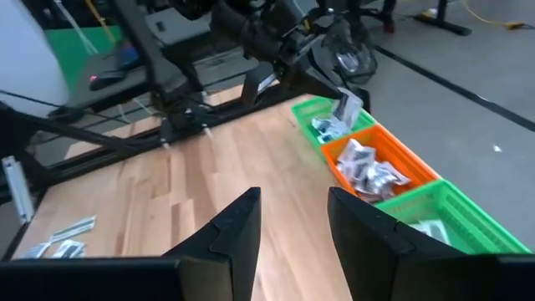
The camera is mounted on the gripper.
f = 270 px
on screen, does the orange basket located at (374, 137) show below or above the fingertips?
In the picture, the orange basket located at (374, 137) is above the fingertips.

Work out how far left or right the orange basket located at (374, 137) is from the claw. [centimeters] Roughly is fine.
I'd say 17 centimeters right.

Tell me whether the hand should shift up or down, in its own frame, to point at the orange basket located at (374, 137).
Move down.

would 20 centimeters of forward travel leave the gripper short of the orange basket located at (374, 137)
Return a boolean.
True

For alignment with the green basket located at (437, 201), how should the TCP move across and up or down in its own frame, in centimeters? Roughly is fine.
Shift 21 centimeters right and 14 centimeters down.

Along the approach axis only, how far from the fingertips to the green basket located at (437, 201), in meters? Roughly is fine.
0.22 meters or so.

